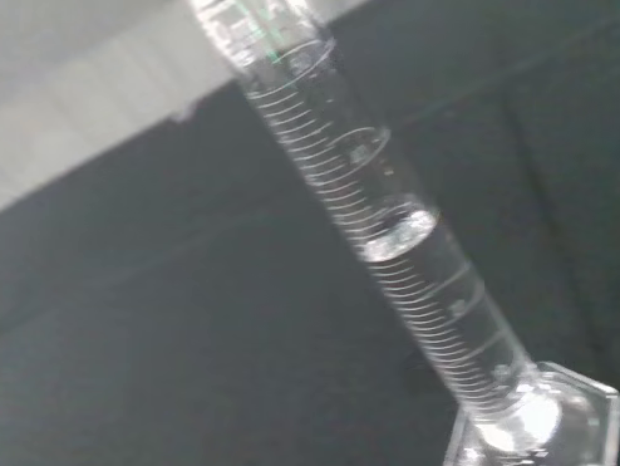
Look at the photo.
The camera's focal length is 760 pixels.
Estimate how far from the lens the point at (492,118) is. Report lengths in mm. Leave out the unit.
461
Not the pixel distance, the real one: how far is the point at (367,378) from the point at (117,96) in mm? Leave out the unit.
1124
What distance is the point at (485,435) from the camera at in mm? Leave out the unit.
257
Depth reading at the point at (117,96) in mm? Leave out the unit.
1357
